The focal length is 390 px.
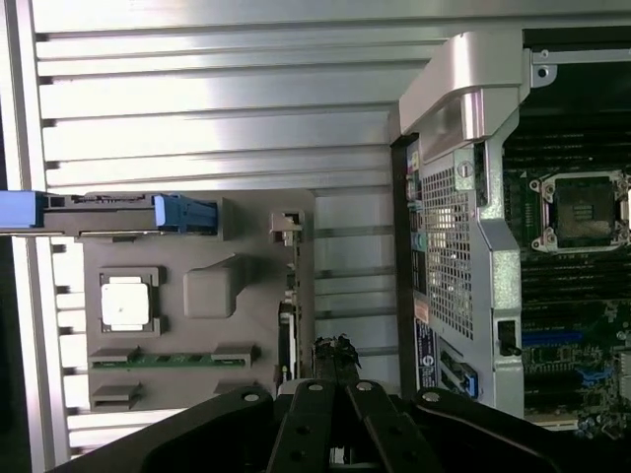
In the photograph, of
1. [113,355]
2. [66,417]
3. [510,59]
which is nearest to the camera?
[510,59]

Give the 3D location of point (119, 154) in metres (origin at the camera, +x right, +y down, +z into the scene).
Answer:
(-0.187, -0.083, 0.370)

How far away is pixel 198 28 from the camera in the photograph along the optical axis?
1.207 ft

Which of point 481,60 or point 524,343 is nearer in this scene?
point 481,60

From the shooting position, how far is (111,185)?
0.371 m

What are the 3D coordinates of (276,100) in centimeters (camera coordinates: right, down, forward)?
(-3.6, -13.5, 37.1)

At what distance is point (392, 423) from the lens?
87mm

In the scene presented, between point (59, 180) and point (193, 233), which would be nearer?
point (193, 233)

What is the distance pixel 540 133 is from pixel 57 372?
514 mm

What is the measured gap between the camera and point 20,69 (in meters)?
0.366

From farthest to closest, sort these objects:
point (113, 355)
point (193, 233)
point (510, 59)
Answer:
point (113, 355), point (193, 233), point (510, 59)

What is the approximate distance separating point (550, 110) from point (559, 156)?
0.044m

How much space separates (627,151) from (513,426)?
0.389 metres

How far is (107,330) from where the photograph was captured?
0.354 m

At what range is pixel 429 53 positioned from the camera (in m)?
0.372

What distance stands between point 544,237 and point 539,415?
0.170 metres

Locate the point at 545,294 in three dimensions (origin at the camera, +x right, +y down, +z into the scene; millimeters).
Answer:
(218, 50, 364)

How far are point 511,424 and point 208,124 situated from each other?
0.353 meters

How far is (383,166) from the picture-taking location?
1.235 ft

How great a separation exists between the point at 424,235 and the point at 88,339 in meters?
0.326

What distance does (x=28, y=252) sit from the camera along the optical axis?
1.213ft

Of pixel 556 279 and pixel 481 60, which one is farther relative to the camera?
pixel 556 279

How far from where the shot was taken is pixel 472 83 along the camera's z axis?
209 mm
